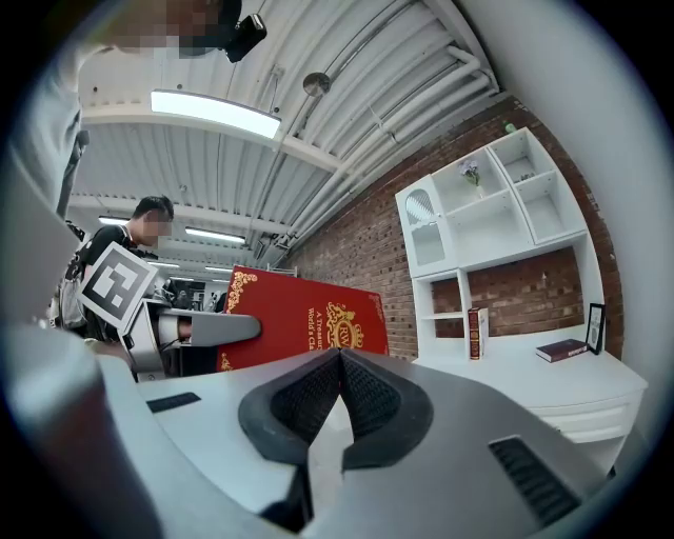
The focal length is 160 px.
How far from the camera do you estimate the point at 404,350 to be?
1244 mm

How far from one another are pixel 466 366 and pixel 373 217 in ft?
5.29

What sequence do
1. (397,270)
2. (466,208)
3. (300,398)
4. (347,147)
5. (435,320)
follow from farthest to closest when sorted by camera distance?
(347,147)
(397,270)
(435,320)
(466,208)
(300,398)

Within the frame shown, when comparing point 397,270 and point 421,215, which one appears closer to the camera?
point 421,215

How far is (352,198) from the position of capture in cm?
211.1

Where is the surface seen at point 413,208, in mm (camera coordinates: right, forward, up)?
(511, 993, 425)

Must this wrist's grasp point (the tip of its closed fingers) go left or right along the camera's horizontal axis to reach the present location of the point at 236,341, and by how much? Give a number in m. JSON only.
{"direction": "left", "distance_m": 0.105}

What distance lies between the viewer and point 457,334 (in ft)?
2.99

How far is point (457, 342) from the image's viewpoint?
2.826 feet

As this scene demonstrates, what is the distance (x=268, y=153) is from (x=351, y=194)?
119.4 centimetres

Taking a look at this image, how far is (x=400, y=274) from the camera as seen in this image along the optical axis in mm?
1388

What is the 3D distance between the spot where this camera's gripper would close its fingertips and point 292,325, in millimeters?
108

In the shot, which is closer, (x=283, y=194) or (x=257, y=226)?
(x=283, y=194)

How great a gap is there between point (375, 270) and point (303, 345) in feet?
4.99

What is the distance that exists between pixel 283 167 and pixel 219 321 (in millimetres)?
2368

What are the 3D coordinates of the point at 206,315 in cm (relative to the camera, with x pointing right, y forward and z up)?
(-12.9, 12.6, -4.4)

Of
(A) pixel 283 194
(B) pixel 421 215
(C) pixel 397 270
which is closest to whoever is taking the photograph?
(B) pixel 421 215

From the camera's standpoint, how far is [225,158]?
1.56m

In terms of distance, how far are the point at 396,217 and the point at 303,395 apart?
5.405 feet

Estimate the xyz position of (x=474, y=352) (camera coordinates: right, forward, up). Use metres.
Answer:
(0.726, 0.641, -0.438)

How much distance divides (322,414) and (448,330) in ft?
4.08

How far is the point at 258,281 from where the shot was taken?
0.641ft

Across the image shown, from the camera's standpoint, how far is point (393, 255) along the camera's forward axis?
1.48 m

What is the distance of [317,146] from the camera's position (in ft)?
5.41

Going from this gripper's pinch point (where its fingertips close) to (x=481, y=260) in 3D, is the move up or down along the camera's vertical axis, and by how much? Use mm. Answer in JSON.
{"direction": "up", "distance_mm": 104}

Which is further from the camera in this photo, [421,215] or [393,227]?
[393,227]

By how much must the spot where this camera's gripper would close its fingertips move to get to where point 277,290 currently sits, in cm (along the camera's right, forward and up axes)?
(-7.6, 9.9, 2.7)
